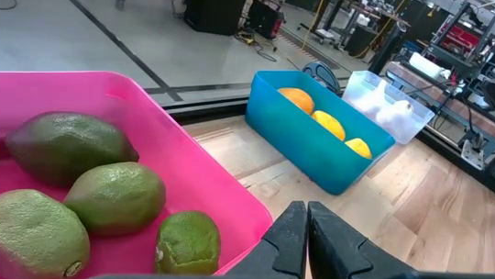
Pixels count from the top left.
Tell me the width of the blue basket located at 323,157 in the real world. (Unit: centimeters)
Around 17.3 centimeters, I'd say.
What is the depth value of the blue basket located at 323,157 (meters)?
About 0.344 meters.
